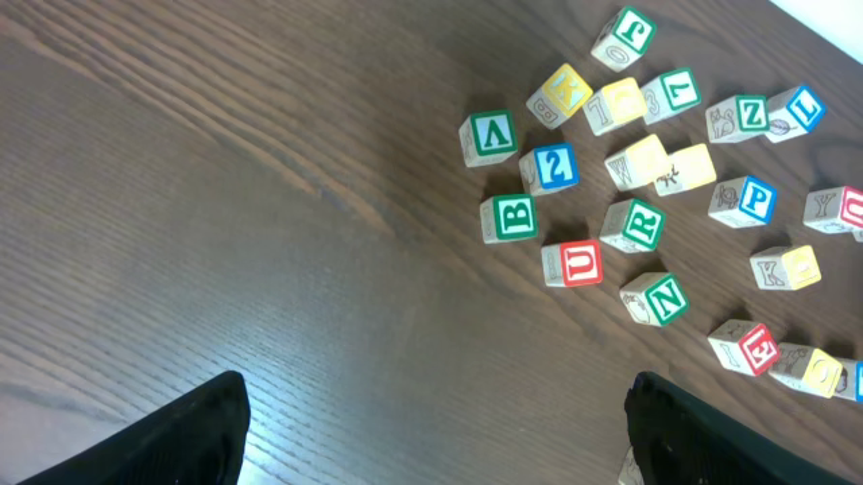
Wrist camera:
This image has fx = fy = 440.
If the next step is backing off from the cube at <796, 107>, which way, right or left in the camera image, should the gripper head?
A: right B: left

B

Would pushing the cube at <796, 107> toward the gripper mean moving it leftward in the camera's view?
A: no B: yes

B

